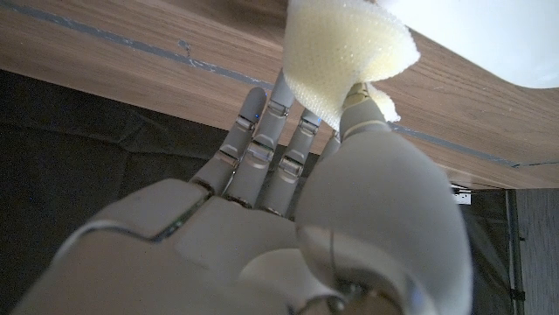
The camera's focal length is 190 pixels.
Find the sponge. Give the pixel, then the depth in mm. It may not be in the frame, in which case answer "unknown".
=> 343,53, 89 mm
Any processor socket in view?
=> No
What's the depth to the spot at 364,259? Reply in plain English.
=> The distance from the camera to the spot at 364,259 comes out to 46 mm.
